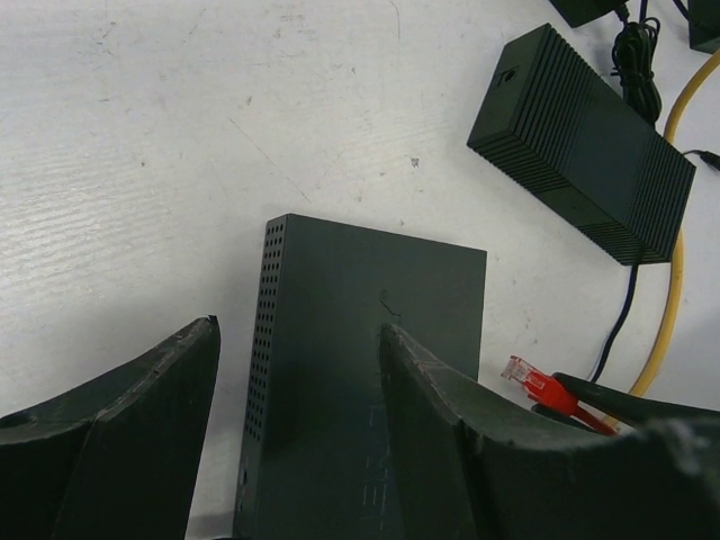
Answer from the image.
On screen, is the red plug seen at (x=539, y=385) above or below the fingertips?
Below.
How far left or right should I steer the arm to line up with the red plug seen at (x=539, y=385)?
Right by 4.3 in.
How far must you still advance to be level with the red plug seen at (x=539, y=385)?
Around 0.9 in.
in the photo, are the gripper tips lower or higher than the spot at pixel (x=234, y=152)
Lower.
